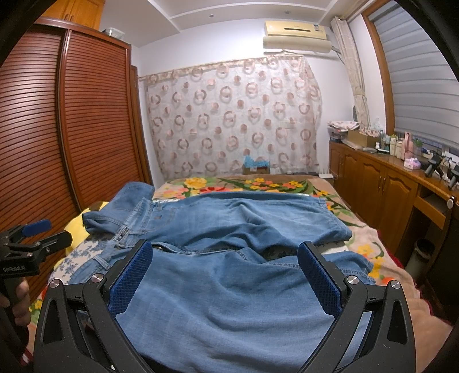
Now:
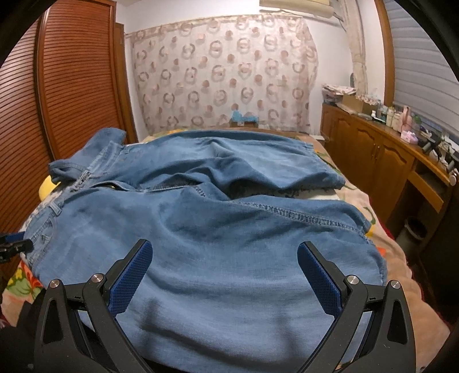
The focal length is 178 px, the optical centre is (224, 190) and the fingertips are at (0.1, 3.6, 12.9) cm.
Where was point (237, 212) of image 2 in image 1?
[274, 271]
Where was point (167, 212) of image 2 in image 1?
[218, 273]
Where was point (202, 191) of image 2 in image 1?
[244, 256]
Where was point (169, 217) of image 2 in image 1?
[222, 277]
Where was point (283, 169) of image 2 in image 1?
[302, 228]
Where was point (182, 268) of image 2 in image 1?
[237, 313]
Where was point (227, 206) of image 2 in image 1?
[267, 267]
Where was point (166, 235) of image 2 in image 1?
[224, 292]
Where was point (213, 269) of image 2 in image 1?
[259, 311]
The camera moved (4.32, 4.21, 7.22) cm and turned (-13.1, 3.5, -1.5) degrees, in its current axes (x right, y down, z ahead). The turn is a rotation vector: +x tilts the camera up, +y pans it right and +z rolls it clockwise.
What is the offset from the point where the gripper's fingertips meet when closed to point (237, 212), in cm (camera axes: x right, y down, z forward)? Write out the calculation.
Same point in image 1: (274, 271)
Lens distortion: too large to triangulate
Estimated depth ≈ 19.8 cm
Right of the camera = (x - centre x) × depth / focal length = (237 - 224) × 19.8 / 178 = 1.4 cm
Down from the camera = (y - centre y) × depth / focal length = (212 - 190) × 19.8 / 178 = 2.4 cm
Offset = (right, down, depth) - fingertips = (1.4, 2.4, 19.8) - (0.1, 3.6, 12.9) = (1.3, -1.2, 6.9) cm
Between the fingers? no
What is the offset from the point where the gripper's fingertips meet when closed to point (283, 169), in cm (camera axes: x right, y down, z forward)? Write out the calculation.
Same point in image 1: (302, 228)
Lens distortion: too large to triangulate
Estimated depth ≈ 31.1 cm
Right of the camera ≈ 10.8 cm
Down from the camera ≈ -3.8 cm
Offset = (right, down, depth) - fingertips = (10.8, -3.8, 31.1) - (0.1, 3.6, 12.9) = (10.7, -7.4, 18.2) cm
Between the fingers? no
